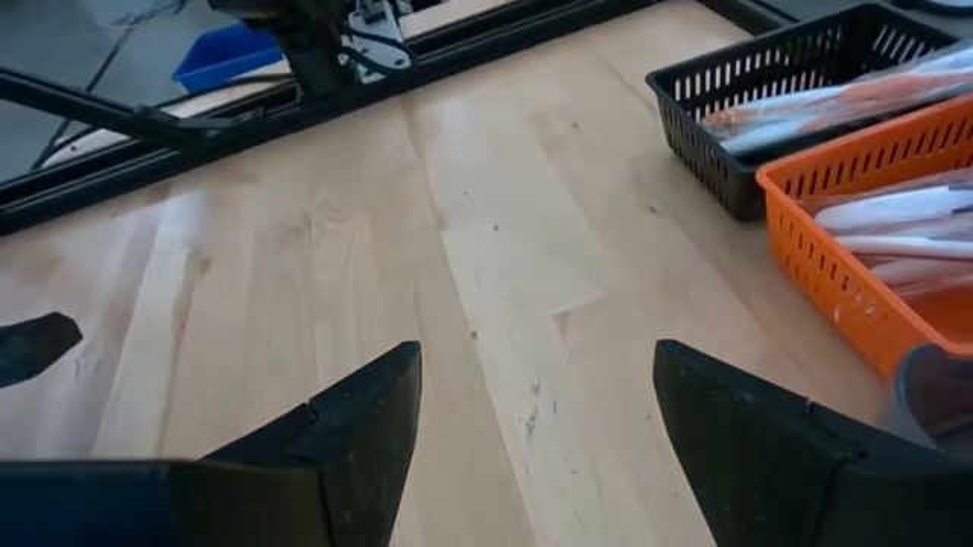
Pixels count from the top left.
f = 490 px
Question: Suppose the photo fades out column by column, beginning on the right. Is the orange basket near (914, 146) gone before the middle of the picture?
Answer: yes

Question: Which direction, left or right, would a camera pan that heads away from the orange basket near (914, 146)?
Answer: left

